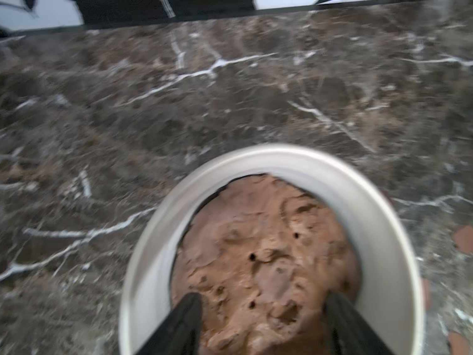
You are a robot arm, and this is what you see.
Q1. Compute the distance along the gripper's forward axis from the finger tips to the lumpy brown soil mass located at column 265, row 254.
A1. Roughly 8.9 cm.

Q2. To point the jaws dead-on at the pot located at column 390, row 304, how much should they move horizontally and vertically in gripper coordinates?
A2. 10.3 cm right, 7.1 cm down.

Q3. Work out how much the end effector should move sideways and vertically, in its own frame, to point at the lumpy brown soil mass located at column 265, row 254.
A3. 0.2 cm right, 6.2 cm down.

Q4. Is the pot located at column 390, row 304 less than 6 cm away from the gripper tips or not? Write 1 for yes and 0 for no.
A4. 0

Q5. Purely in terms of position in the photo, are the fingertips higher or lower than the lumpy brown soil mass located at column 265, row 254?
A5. Lower.

